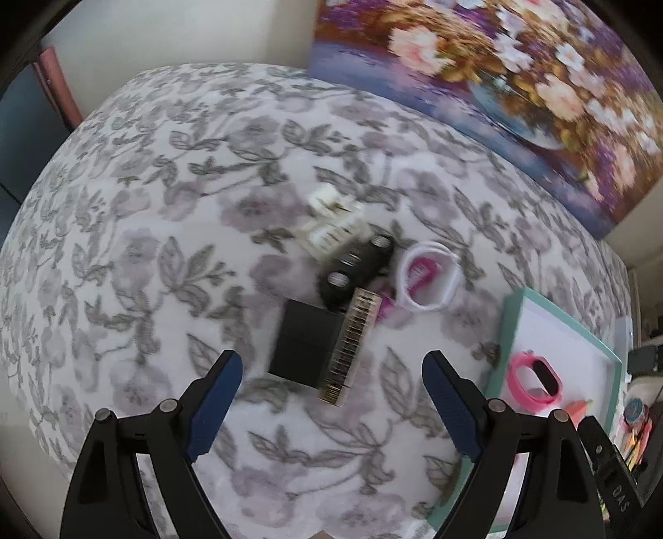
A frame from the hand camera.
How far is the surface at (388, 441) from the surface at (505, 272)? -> 7.8 in.
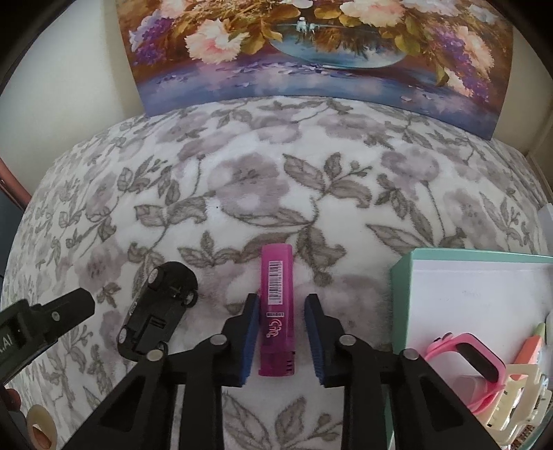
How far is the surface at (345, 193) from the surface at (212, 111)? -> 8.4 in.
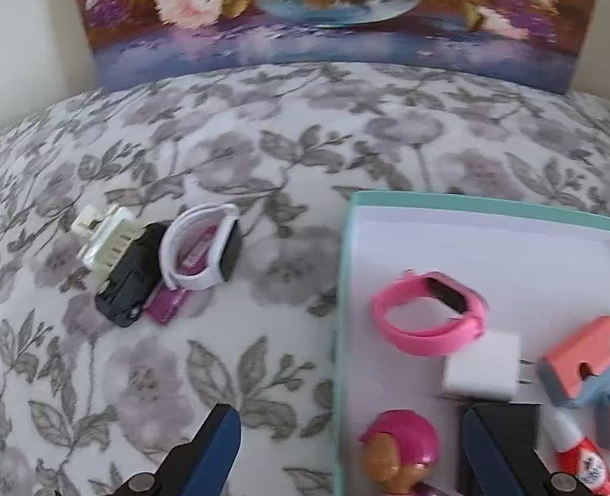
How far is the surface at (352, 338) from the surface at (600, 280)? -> 7.8 in.
